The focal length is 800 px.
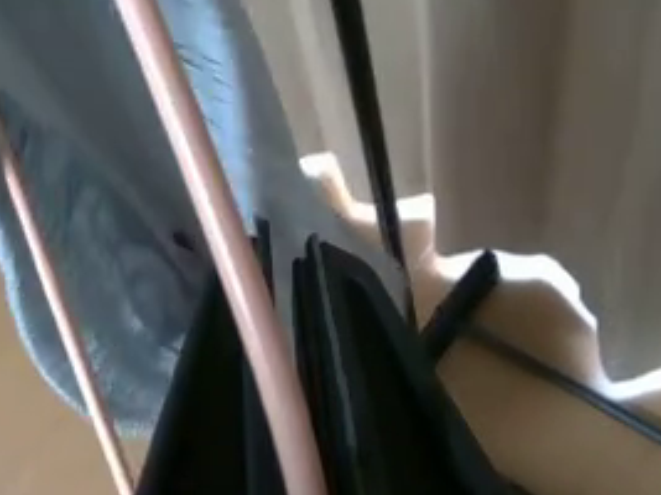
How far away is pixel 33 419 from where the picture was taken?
149.8 centimetres

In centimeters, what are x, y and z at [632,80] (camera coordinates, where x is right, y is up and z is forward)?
(25.8, 14.3, 75.0)

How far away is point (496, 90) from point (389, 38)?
0.126 meters

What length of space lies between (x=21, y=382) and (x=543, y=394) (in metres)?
0.997

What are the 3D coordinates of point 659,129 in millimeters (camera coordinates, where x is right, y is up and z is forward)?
(292, 104, 780)

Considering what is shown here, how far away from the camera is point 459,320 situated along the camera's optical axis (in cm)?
119.2

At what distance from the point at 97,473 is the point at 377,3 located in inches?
38.46

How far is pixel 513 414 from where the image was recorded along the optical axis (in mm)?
1111

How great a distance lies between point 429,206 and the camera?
3.889 feet

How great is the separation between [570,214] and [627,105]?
234 mm

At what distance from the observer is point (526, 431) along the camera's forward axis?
3.597 feet

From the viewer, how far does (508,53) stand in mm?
832

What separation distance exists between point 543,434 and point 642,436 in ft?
0.384

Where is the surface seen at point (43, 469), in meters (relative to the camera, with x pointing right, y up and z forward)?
(-0.534, -0.413, 1.441)

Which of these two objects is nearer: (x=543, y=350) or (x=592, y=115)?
(x=592, y=115)

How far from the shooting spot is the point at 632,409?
1083mm

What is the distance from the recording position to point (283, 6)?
95.4cm

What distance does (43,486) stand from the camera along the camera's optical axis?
142.3 centimetres

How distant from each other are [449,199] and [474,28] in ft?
1.100
